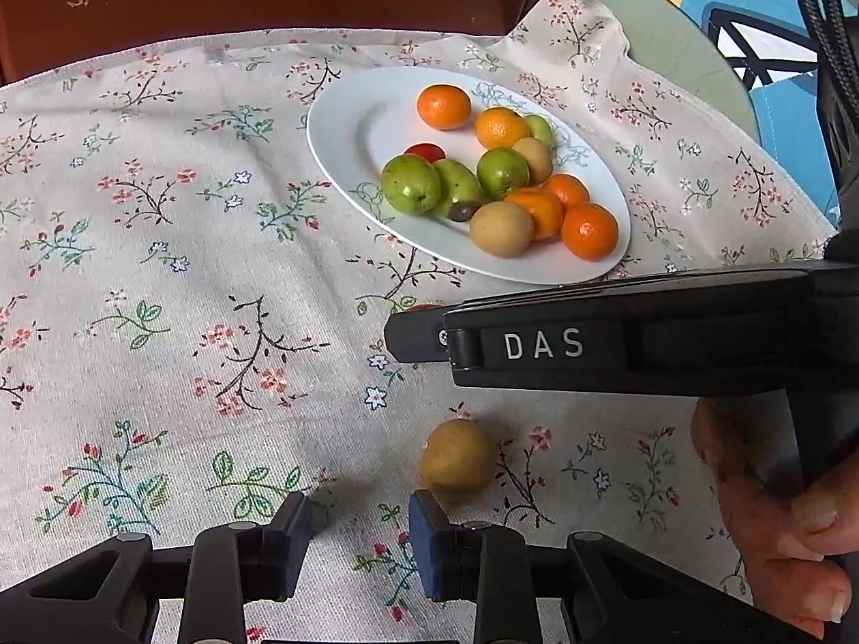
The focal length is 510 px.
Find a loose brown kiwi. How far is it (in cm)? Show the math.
Pixel: (458, 460)
Edges: (429, 436), (487, 488)
Span in the image = sqrt((487 - 429)^2 + (488 - 436)^2) = 78 px
Physical span: about 2.8 cm
Distance from the camera = focal length * physical span / span in the image = 510 * 2.8 / 78 = 18.3 cm
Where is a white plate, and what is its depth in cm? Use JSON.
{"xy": [354, 123], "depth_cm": 27.5}
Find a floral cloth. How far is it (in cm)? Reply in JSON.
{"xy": [88, 252], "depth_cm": 21.0}
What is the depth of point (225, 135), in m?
0.26
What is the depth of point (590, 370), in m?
0.10
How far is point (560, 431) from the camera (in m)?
0.20
